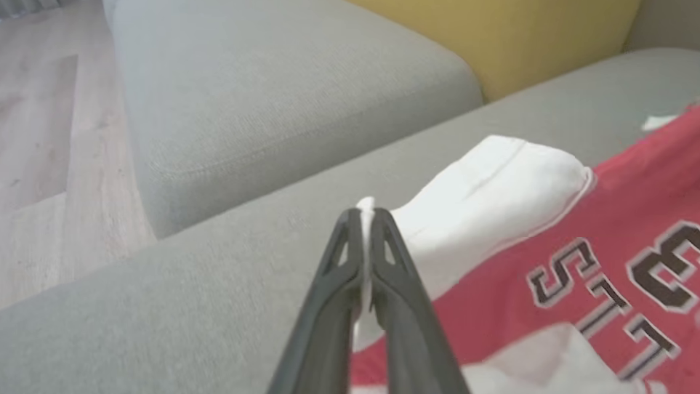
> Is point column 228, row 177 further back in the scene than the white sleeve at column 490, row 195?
Yep.
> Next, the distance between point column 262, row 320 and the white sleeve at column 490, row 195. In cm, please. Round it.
18 cm.
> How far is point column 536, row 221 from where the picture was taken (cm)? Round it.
14 cm.
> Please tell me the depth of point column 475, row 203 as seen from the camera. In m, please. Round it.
0.14 m.
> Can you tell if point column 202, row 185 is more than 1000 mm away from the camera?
Nope.
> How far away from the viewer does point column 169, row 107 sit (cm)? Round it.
53 cm.
